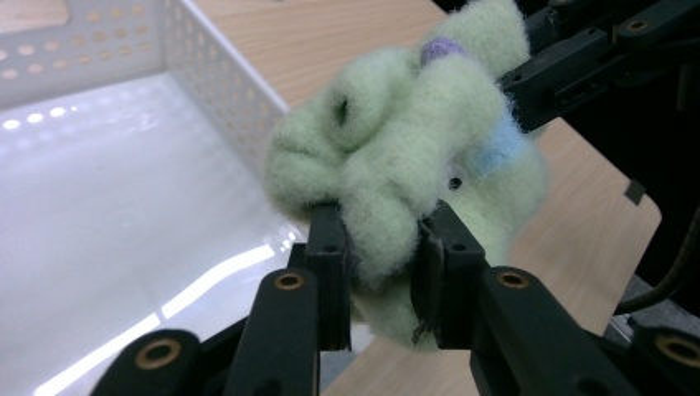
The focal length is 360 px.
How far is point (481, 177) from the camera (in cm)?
9.7
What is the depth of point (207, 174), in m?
0.27
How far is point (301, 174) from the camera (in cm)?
8.9
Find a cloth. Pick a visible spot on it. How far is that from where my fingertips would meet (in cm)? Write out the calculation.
Where the fingertips would meet: at (382, 218), depth ≈ 11.2 cm
Cloth: at (397, 165), depth ≈ 8.2 cm
Ahead = object depth - fingertip depth = 8.2 - 11.2 = -3.0 cm
Right of the fingertips ≈ 0.0 cm
Down from the fingertips ≈ -1.4 cm
Total distance = sqrt(ahead^2 + right^2 + down^2) = sqrt((-3.0)^2 + 0.0^2 + (-1.4)^2) = 3.3 cm
